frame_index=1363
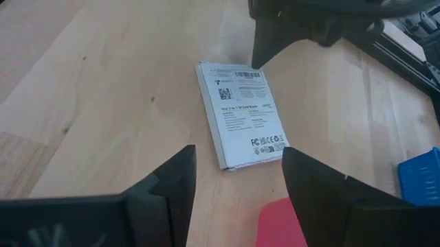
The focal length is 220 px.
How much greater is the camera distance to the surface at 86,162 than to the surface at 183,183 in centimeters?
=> 9.6 cm
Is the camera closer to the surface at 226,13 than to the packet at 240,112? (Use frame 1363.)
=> no
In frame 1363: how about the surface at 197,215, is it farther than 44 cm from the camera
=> no
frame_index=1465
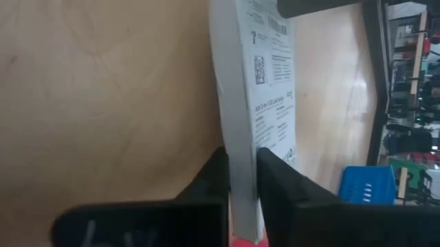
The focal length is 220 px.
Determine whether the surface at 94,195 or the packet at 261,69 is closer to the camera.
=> the surface at 94,195
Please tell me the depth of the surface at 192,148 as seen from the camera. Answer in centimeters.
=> 9.5 cm
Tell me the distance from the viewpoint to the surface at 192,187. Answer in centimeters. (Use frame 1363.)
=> 9.2 cm
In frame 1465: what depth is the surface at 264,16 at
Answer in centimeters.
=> 10.7 cm
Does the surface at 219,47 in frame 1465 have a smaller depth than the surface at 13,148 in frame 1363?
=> yes
